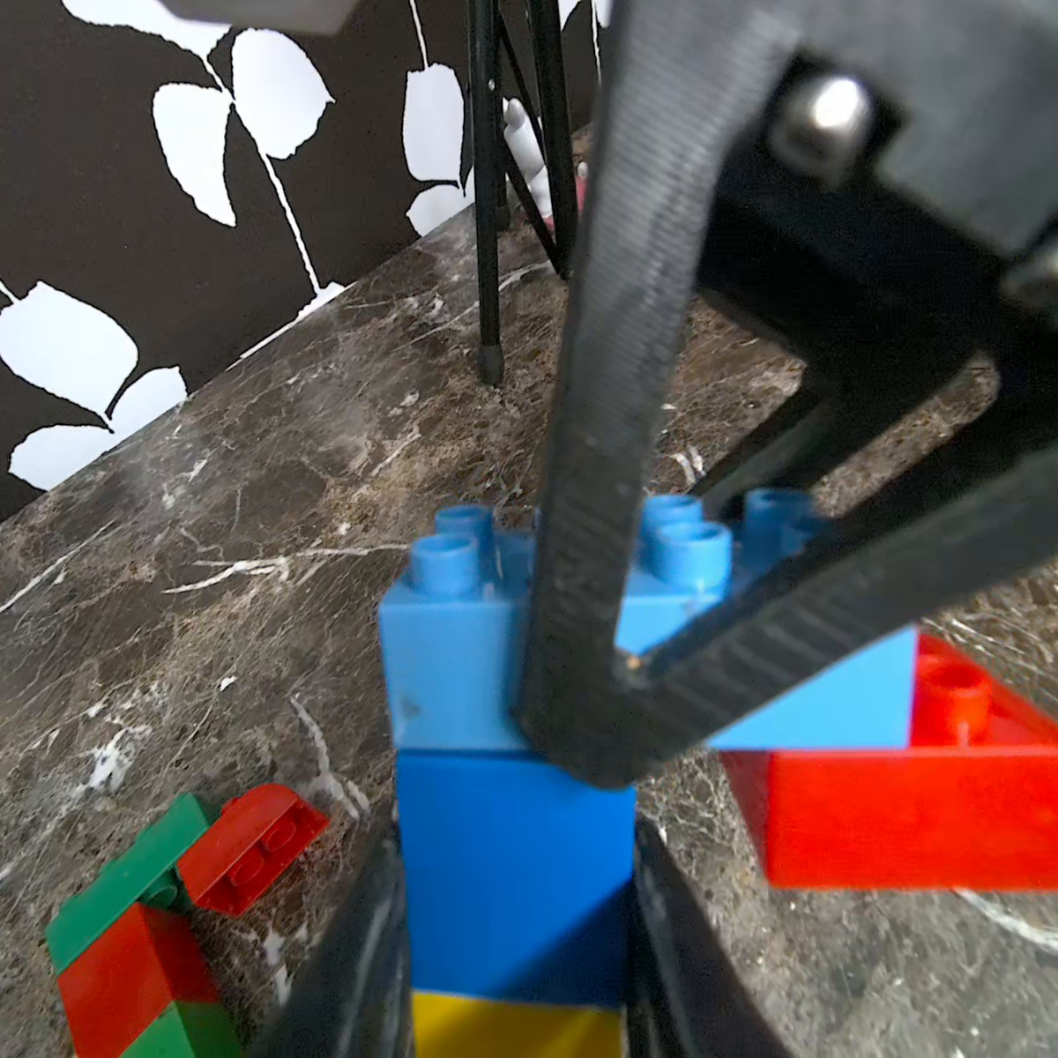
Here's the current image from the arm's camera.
The yellow brick seen at <463, 1026> sits 8.4 centimetres from the camera.
Edge to edge, the blue brick seen at <516, 839> spans 3.0 centimetres.
The Euclidean distance from the blue brick seen at <516, 839> to the yellow brick seen at <463, 1026> measures 3.0 centimetres.
The blue brick seen at <516, 839> is at a depth of 7.7 centimetres.
